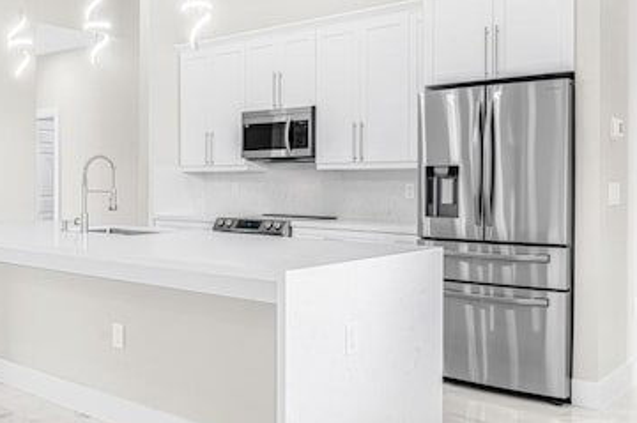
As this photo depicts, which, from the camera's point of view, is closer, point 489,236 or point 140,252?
point 140,252

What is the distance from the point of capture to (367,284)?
106 inches

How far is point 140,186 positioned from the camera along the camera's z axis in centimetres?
600

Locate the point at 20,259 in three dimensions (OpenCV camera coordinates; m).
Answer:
(-1.63, 0.26, 3.76)

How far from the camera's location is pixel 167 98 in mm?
6046

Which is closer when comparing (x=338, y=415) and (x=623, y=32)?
(x=338, y=415)

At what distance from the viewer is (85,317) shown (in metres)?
3.49

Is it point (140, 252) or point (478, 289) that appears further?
point (478, 289)

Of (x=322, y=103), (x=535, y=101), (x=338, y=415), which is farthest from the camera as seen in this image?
(x=322, y=103)

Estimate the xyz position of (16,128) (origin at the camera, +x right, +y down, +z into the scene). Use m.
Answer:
(-2.75, -0.76, 6.22)

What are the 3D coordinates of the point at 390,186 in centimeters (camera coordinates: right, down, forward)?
(52, -19, 526)

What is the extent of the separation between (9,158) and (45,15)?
55.4 inches

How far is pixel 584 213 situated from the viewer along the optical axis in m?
3.85

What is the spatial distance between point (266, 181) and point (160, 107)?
1128mm

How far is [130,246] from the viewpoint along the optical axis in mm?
3124

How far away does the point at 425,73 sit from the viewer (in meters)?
4.32

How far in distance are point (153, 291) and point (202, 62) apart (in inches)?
128

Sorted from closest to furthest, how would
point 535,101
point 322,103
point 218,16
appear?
point 535,101 < point 322,103 < point 218,16

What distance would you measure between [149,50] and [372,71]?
2.09 m

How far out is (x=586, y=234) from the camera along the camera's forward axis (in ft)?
12.6

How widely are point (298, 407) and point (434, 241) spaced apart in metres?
2.03

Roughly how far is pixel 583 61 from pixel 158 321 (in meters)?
2.57

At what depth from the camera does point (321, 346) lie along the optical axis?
2482mm
